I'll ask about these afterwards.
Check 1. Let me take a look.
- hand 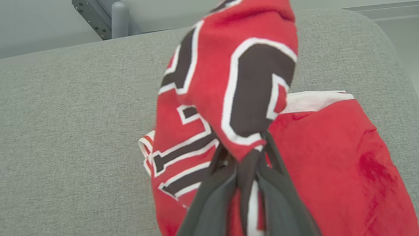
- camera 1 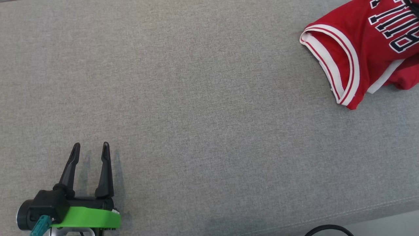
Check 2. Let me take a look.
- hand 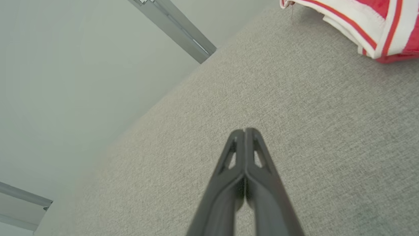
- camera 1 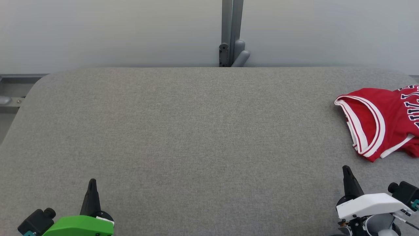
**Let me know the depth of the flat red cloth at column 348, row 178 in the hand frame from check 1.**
From where the picture was taken, the flat red cloth at column 348, row 178 in the hand frame from check 1 is about 209 millimetres away.

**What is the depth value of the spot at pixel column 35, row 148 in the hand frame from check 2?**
Judging by eye, the spot at pixel column 35, row 148 in the hand frame from check 2 is 872 millimetres from the camera.

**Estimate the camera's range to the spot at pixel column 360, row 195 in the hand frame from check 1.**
Seen from the camera, the spot at pixel column 360, row 195 in the hand frame from check 1 lies at a depth of 204 millimetres.

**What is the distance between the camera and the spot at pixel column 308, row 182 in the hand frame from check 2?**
The camera is separated from the spot at pixel column 308, row 182 in the hand frame from check 2 by 169 millimetres.

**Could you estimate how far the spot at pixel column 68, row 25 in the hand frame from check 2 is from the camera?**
Looking through the camera, the spot at pixel column 68, row 25 in the hand frame from check 2 is about 618 millimetres away.

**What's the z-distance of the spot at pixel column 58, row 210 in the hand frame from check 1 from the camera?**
The distance from the camera to the spot at pixel column 58, row 210 in the hand frame from check 1 is 266 millimetres.

